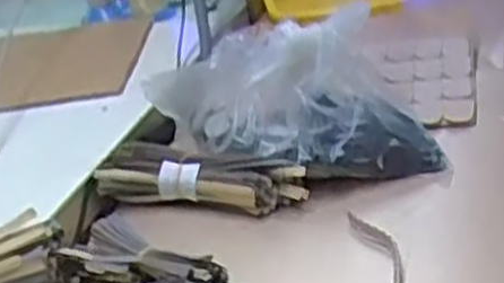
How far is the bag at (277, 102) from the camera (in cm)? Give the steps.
Endpoints: (143, 87), (449, 165)
True span: about 31.7 cm
Span in the image = sqrt((449 - 143)^2 + (165 - 87)^2) = 316 px
Focal length: about 840 px
Depth = focal length * true span / span in the image = 840 * 31.7 / 316 = 84.3 cm
